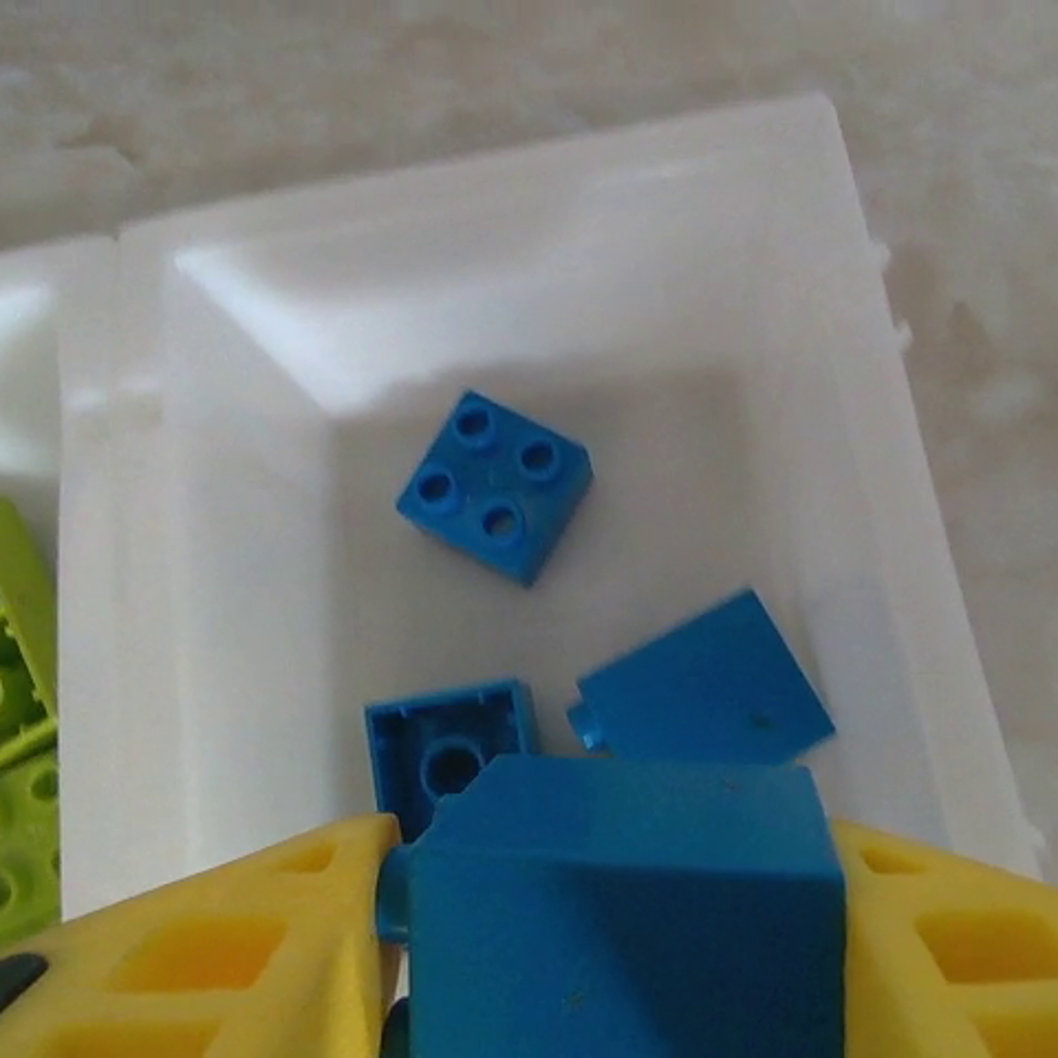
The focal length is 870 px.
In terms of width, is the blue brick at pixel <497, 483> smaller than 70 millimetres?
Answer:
Yep.
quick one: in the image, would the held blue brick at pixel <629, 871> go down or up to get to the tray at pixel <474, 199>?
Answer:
Up.
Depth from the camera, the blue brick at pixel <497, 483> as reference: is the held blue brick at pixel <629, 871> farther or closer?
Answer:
Closer.
